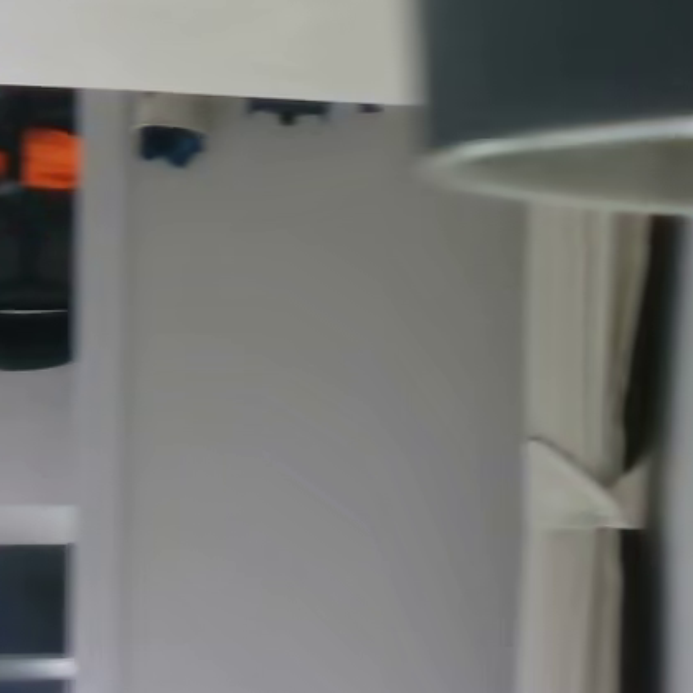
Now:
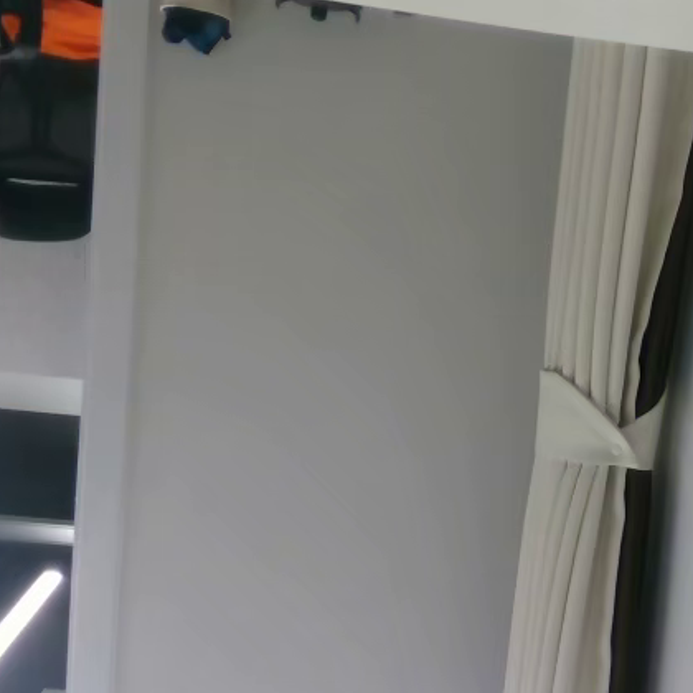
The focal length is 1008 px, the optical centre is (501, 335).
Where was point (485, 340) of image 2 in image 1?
[471, 420]
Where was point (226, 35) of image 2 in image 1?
[201, 148]
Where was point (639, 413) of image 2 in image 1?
[623, 470]
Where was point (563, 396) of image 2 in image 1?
[549, 464]
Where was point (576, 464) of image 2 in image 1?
[567, 531]
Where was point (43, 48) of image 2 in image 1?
[28, 181]
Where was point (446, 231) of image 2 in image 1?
[424, 317]
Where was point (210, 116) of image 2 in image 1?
[189, 225]
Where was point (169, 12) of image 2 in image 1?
[144, 131]
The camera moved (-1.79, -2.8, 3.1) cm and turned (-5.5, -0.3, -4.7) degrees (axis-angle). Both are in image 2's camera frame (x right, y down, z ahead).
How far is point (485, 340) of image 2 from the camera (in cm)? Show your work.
Same point in image 1: (471, 420)
Lens distortion: small
Corrected for the turn = (471, 420) rotated by (5.5, 0.3, 4.7) degrees = (473, 321)
Disparity in y = 321 - 340 = -19 px
Pixels from centre = 321 - 335 = -14 px
Depth = (focal length * move down - pixels from centre * move ahead) / disparity = (1008 * (-2.8) - (-14) * 3.1) / (-19) = (-2822.4 - (-43.4)) / (-19) = -2779 / (-19) = 146.3 cm
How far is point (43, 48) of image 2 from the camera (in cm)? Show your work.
Same point in image 1: (28, 181)
Lens distortion: small
Corrected for the turn = (28, 181) rotated by (5.5, 0.3, 4.7) degrees = (43, 42)
Disparity in y = 42 - 48 = -6 px, too small to triangulate
Depth ~ 270.0 cm
